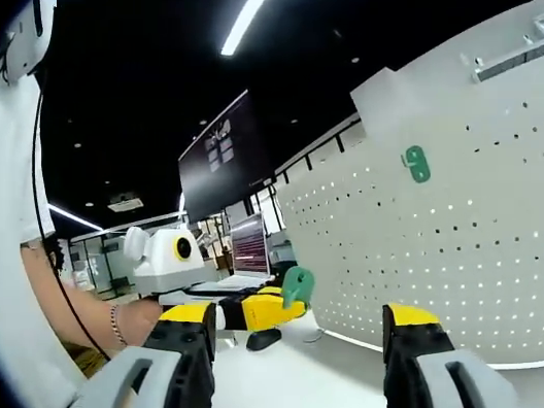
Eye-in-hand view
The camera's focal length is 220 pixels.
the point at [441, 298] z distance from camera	8 inches
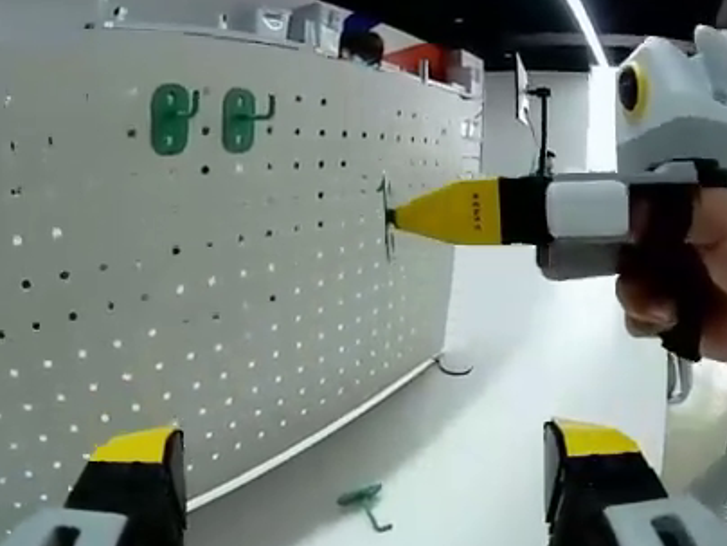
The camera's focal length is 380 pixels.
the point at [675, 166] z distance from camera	4 inches
